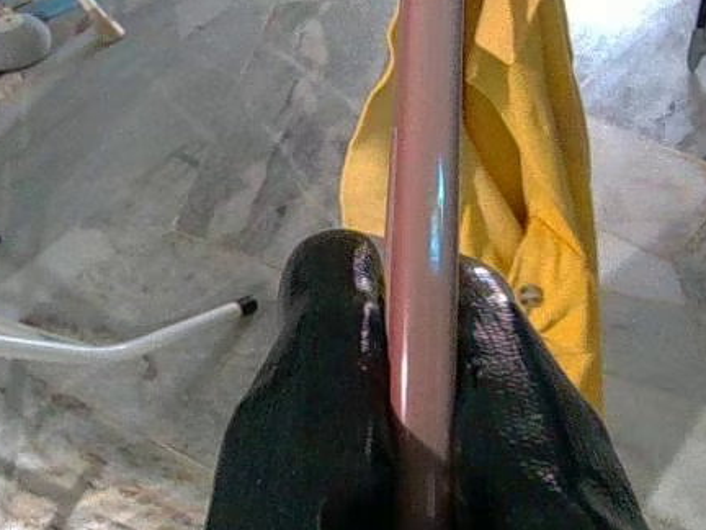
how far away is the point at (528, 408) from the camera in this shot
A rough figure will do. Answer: 6 cm
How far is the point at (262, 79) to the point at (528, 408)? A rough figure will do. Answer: 139 cm
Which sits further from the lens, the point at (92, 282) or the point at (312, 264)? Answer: the point at (92, 282)
